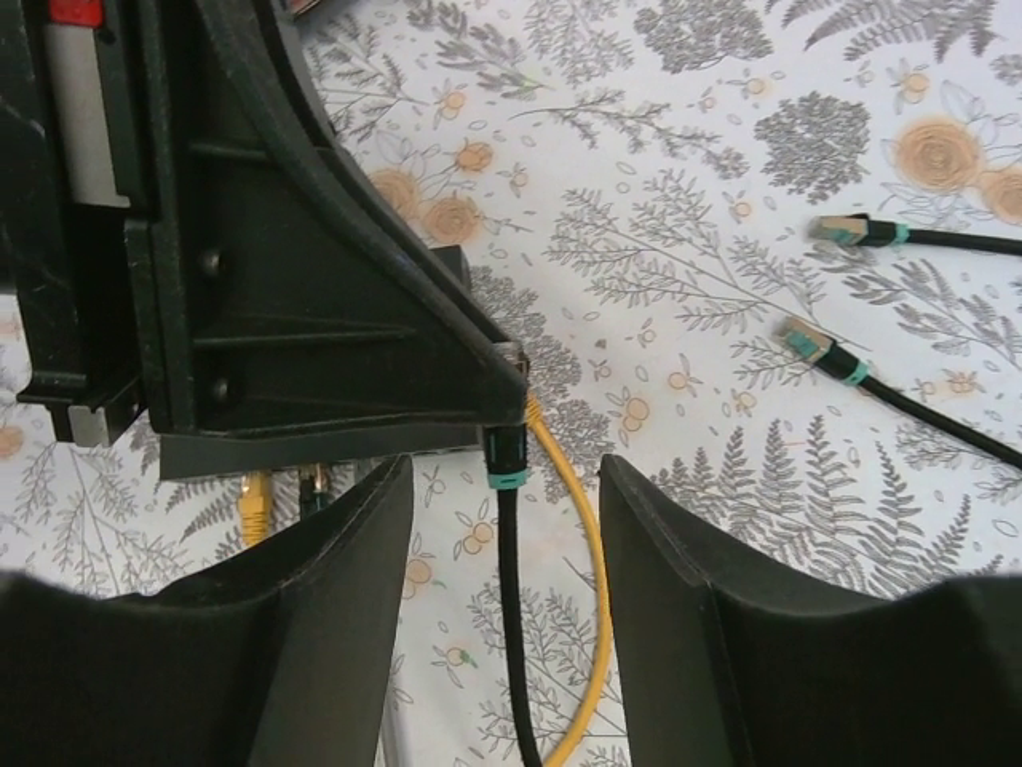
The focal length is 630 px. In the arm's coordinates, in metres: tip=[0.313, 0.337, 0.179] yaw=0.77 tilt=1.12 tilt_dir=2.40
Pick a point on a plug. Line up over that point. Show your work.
Plug: pixel (505, 451)
Spot straight below the gripper: (520, 484)
Gap right in the image ≈ -0.003 m
Gap up in the image ≈ 0.008 m
Image right, in the arm's axes = (cos(yaw), sin(yaw)) = (cos(0.77), sin(0.77)) = (0.718, 0.696)
Image up, in the arm's axes = (-sin(yaw), cos(yaw)) = (-0.696, 0.718)
Move = gap right * image right + gap up * image up = -0.003 * (0.718, 0.696) + 0.008 * (-0.696, 0.718) = (-0.008, 0.004) m
New position = tip + move = (0.313, 0.337) + (-0.008, 0.004) = (0.305, 0.341) m
Length of the move = sqrt((-0.008)^2 + 0.004^2) = 0.009 m
Lined up already (within 0.02 m)? 0.009 < 0.02, so yes
